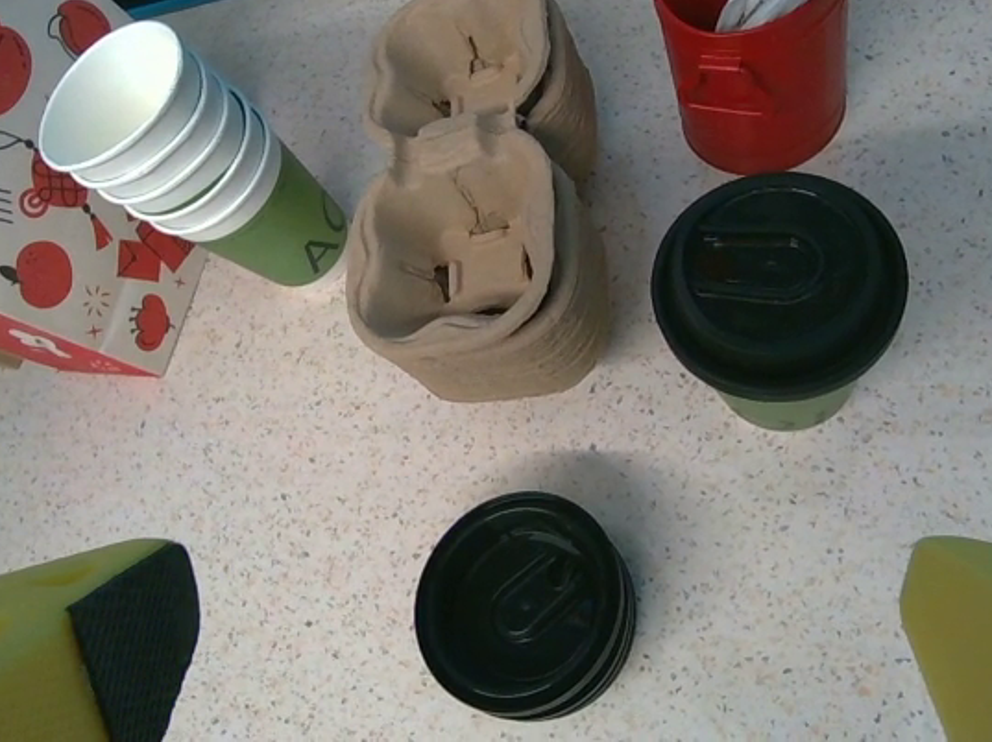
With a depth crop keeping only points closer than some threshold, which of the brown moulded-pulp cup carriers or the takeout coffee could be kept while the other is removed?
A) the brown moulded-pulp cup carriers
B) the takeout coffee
B)

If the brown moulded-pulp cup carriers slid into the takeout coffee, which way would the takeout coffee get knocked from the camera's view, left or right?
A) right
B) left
A)

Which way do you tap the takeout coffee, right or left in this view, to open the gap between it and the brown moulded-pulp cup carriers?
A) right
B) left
A)

